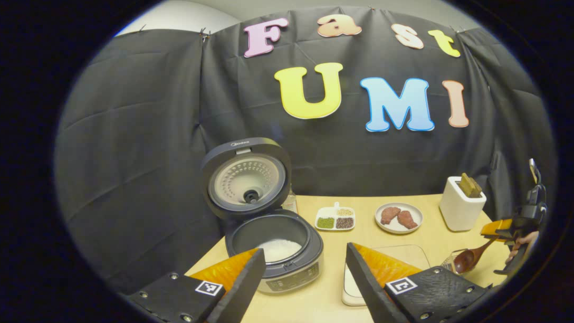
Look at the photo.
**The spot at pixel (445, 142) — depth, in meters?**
About 0.621 meters.

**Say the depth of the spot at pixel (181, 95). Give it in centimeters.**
Approximately 84.5 centimeters.

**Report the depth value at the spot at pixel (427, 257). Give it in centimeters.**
The camera is 30.9 centimeters from the spot at pixel (427, 257).

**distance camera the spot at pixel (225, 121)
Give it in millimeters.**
Approximately 953 millimeters.

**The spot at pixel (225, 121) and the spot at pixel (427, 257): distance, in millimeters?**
They're about 1218 millimeters apart.

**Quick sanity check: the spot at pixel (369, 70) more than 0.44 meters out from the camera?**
yes

